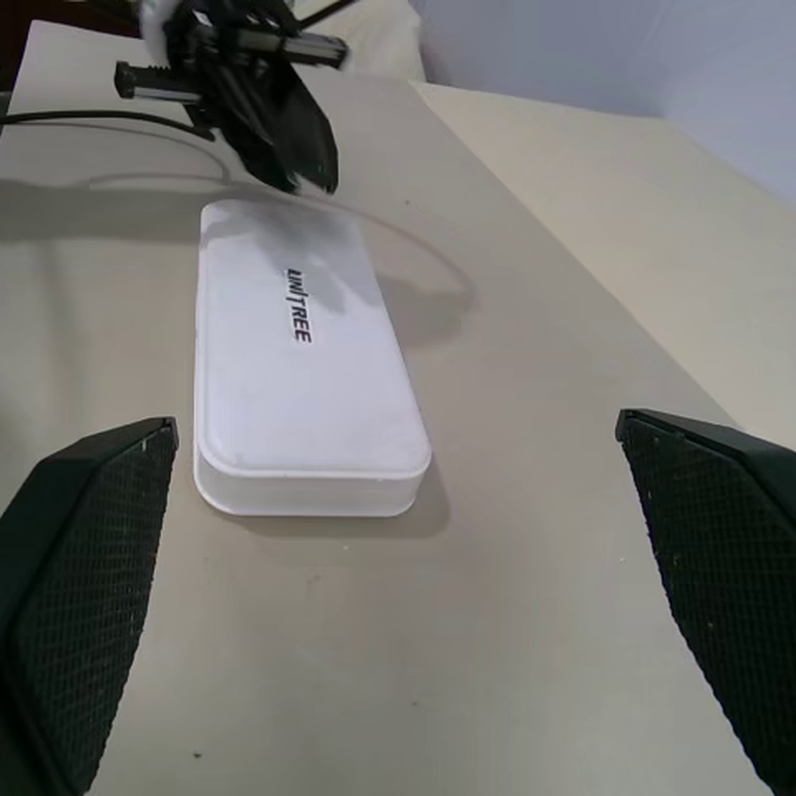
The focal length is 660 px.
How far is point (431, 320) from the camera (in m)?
0.370
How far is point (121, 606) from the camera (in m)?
0.078
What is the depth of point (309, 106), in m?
0.322
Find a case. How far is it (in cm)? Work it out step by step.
Pixel: (307, 357)
Edges: (196, 358), (402, 358)
Size in the image = 402 - 196 = 206 px
Real size ≈ 9.0 cm
Distance = focal length × real size / size in the image = 660 × 9.0 / 206 = 28.8 cm
